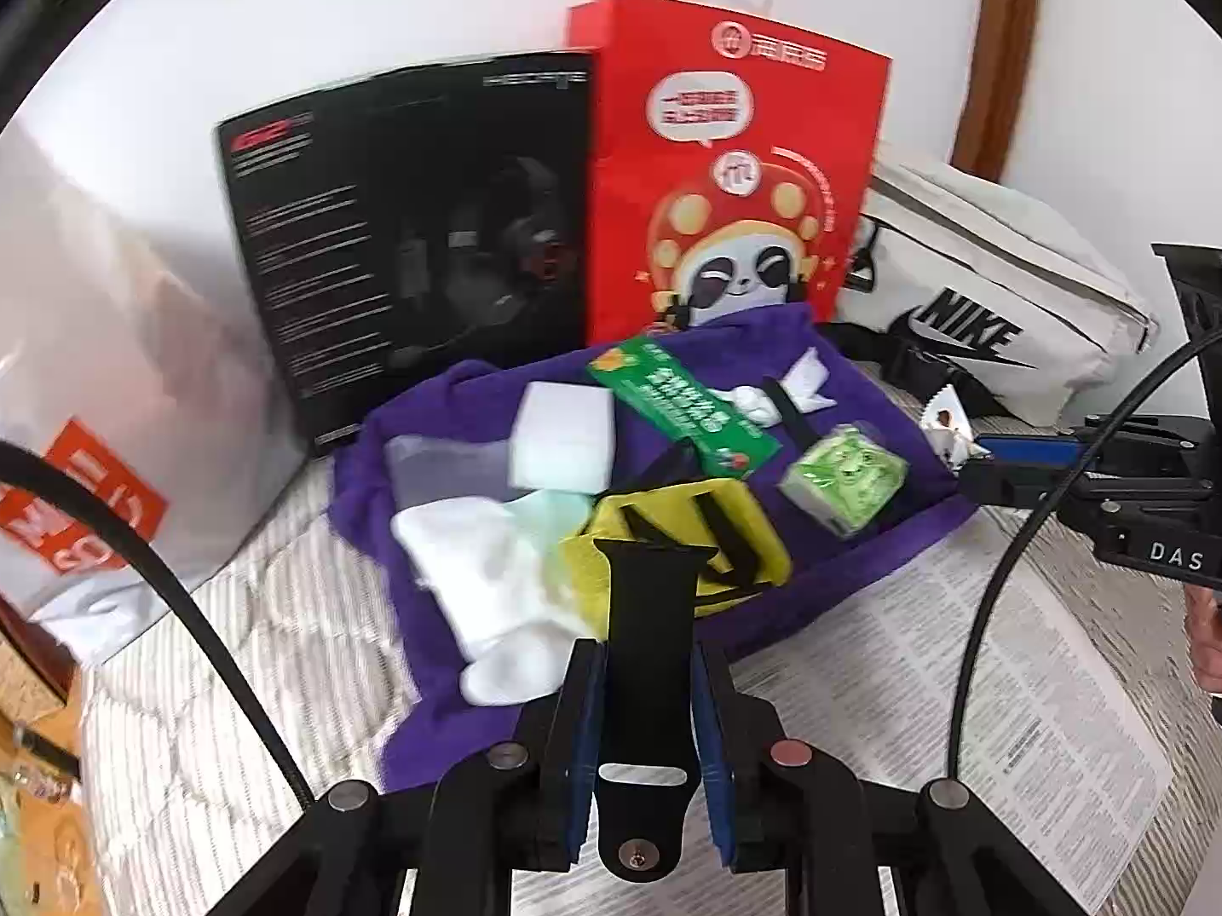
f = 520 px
To swap the black strap at (916, 370) and the white foam block at (566, 424), which way should someone at the camera slide the white foam block at (566, 424), left or right?

Right

Measuring horizontal pixel position from the image's left edge, is the white foam block at (566, 424) farther from that edge than the black strap at (916, 370)?

No

